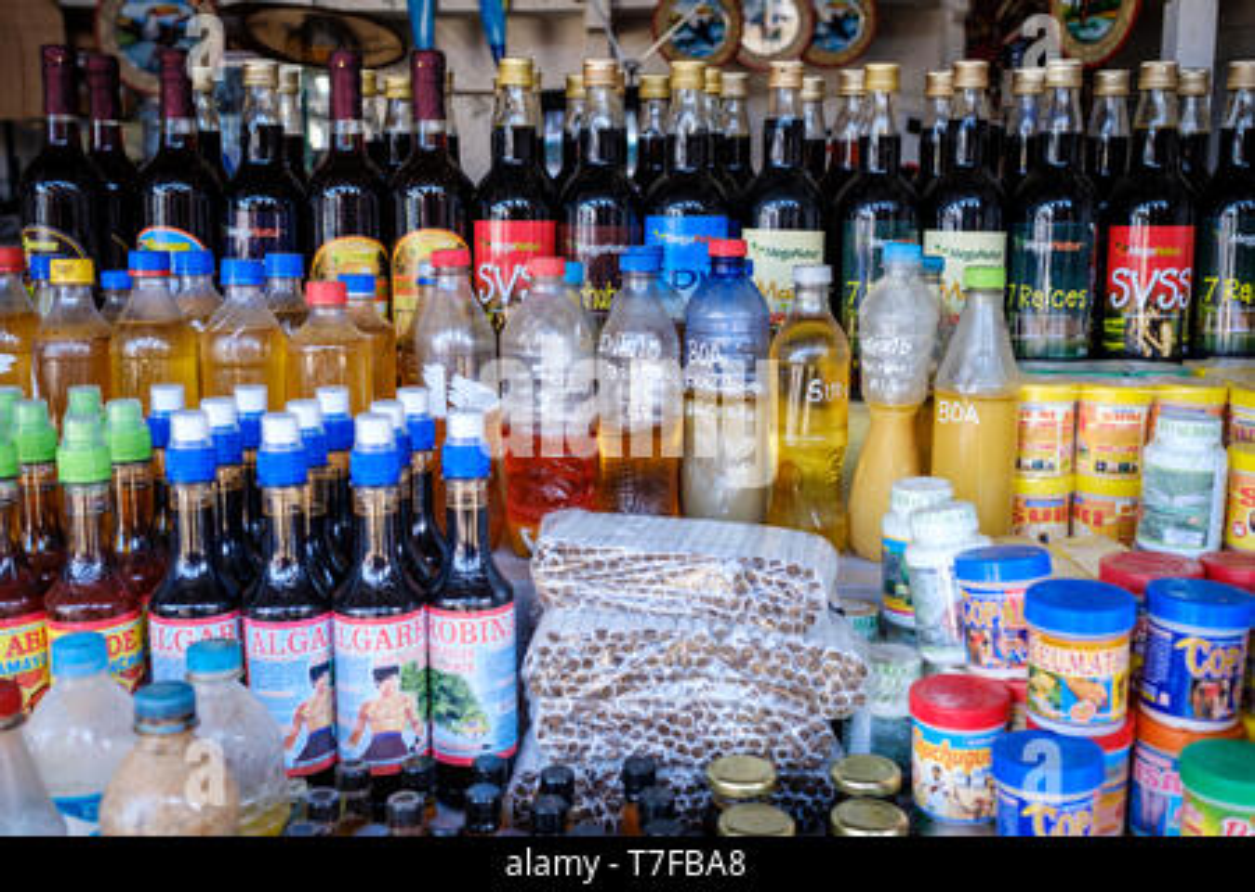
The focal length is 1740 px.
Looking through the camera, the plastic jar located at (938, 578) is about 42.3 inches away.
The bottle with yellow liquid located at (810, 413) appears at a camera distance of 49.1 inches.
Seen from the camera, the dark liquid bottle located at (469, 620) lies at a depth of 41.5 inches.
The bottle with orange liquid located at (548, 405) sits 49.2 inches from the camera.
The Euclidean distance from the plastic jar located at (938, 578) to the plastic bottle located at (891, 388) measures 8.1 inches.
The estimated depth of the plastic bottle located at (891, 388) from the camera is 48.8 inches.
The distance from the camera to the colorful packaging located at (1080, 656) is 37.5 inches.
